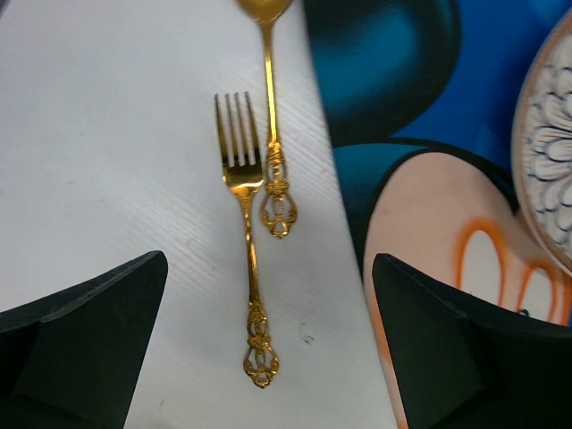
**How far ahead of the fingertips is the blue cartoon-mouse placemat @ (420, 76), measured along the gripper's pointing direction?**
134 millimetres

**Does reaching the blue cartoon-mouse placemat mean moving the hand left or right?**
Right

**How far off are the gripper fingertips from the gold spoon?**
98 millimetres

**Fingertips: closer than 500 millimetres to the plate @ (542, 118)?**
Yep

